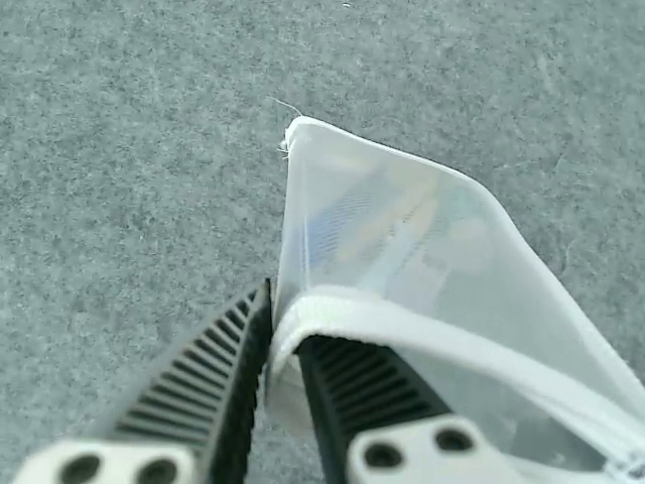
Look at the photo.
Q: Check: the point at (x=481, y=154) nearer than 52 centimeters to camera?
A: Yes
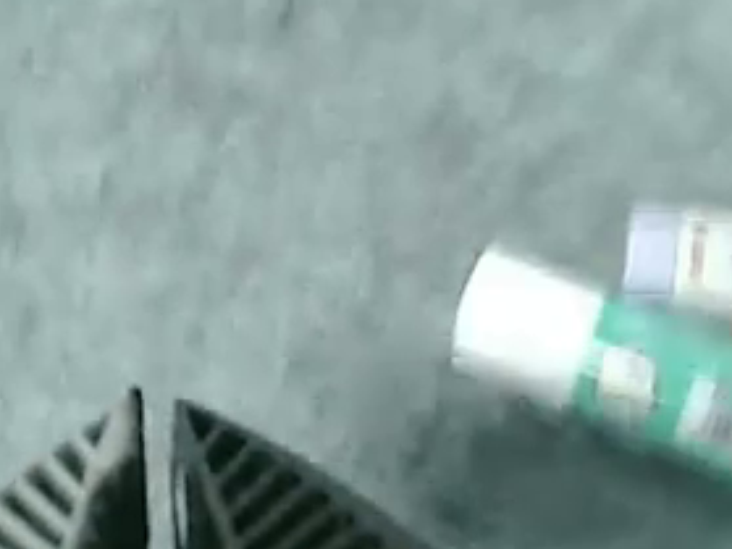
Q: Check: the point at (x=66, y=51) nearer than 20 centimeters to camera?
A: No
